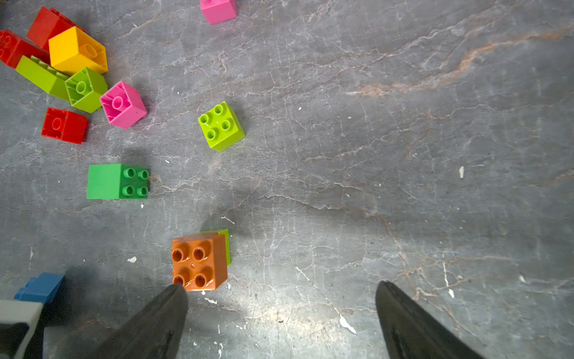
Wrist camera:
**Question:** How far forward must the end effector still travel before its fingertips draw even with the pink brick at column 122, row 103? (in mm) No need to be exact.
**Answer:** about 155 mm

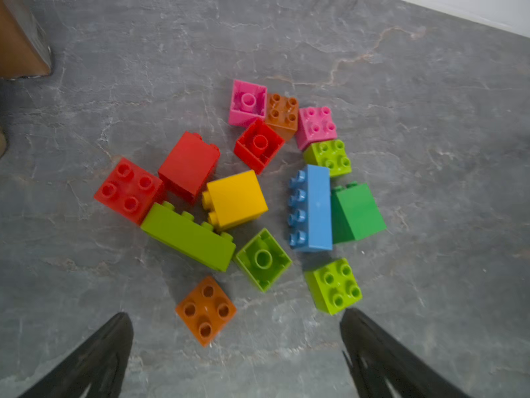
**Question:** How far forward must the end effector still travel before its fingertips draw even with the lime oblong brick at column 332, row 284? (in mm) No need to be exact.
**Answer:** about 62 mm

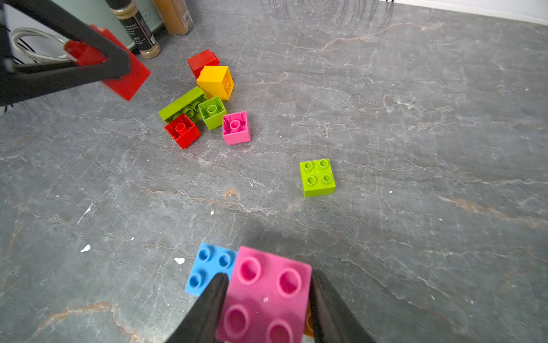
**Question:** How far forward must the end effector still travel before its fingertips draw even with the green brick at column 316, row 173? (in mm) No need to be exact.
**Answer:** about 116 mm

